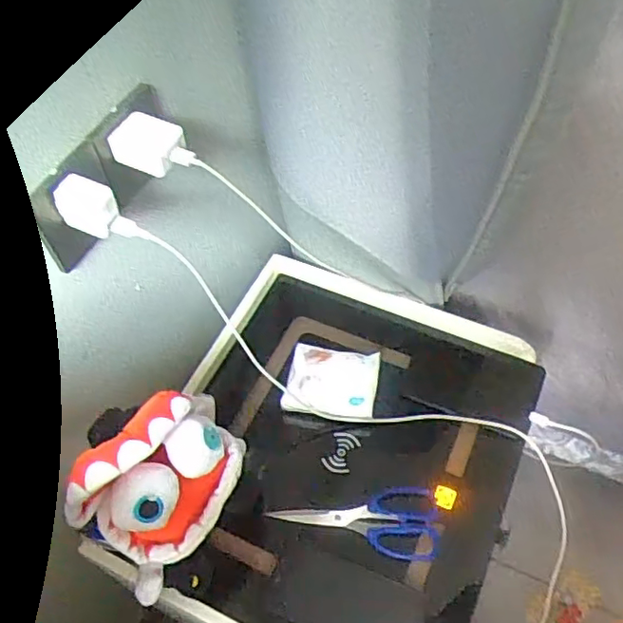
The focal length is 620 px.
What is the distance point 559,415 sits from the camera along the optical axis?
3.091 feet

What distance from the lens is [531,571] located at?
1.033 meters

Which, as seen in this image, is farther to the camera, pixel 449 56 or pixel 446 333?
pixel 446 333

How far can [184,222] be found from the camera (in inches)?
28.05

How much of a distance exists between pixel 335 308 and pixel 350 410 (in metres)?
0.170

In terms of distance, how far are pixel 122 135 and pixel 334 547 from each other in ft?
1.511

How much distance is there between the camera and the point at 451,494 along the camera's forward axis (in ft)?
2.262

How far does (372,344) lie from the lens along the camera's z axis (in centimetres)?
79.2

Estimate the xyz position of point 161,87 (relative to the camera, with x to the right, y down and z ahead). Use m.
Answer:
(-0.183, -0.273, 0.753)

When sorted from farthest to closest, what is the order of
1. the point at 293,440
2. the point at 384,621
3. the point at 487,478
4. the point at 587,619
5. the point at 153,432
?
the point at 587,619 → the point at 293,440 → the point at 487,478 → the point at 384,621 → the point at 153,432

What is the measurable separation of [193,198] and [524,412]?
1.504 ft

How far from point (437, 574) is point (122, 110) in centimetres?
55.2

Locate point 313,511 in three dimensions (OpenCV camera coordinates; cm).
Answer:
(0.3, 21.8, 67.5)

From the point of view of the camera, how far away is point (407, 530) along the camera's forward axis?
664 mm

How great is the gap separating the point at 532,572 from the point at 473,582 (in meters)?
0.473

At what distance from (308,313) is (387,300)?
0.109 metres

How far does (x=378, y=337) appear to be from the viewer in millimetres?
840

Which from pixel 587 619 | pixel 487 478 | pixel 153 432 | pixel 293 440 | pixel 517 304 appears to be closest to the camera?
pixel 153 432

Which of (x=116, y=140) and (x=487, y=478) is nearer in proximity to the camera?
(x=116, y=140)

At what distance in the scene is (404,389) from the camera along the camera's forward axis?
76.4 centimetres

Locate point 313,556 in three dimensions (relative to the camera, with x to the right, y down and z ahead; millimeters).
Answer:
(2, 257, 647)

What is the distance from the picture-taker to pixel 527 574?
1.030 metres

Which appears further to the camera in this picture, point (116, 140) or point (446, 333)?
point (446, 333)
